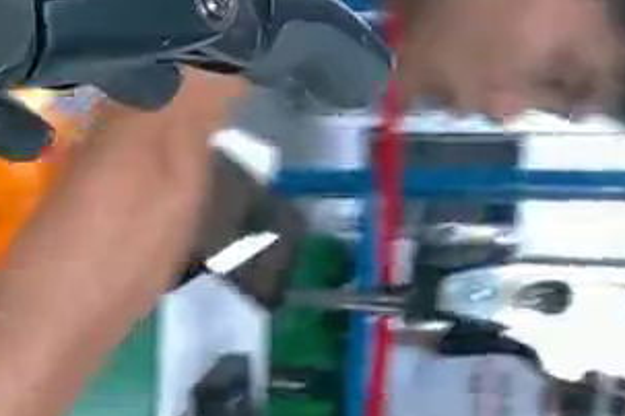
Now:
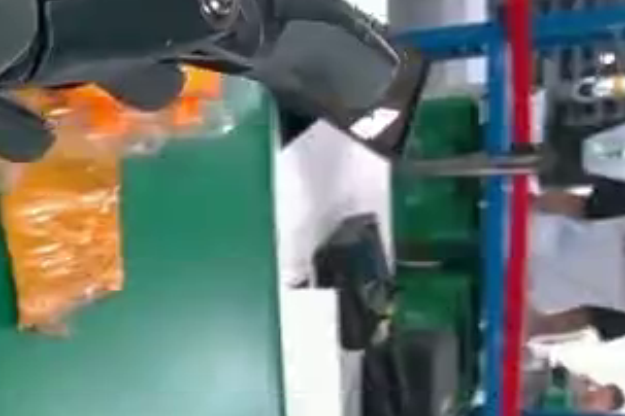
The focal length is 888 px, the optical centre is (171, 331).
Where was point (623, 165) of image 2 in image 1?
[475, 305]
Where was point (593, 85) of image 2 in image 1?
[452, 230]
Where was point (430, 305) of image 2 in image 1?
out of view
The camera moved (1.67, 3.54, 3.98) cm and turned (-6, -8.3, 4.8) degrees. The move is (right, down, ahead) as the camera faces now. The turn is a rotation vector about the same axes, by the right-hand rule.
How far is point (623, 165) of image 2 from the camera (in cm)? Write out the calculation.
Match in image 1: (475, 305)
Lens distortion: small
Corrected for the turn = (475, 305) rotated by (6, 8.3, -4.8) degrees = (624, 174)
Disparity in y = 174 - 165 = 9 px, too small to triangulate
Depth: about 323.6 cm
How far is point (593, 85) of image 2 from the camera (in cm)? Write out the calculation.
Match in image 1: (452, 230)
Lens distortion: small
Corrected for the turn = (452, 230) rotated by (6, 8.3, -4.8) degrees = (594, 94)
Disparity in y = 94 - 85 = 9 px, too small to triangulate
Depth: about 323.1 cm
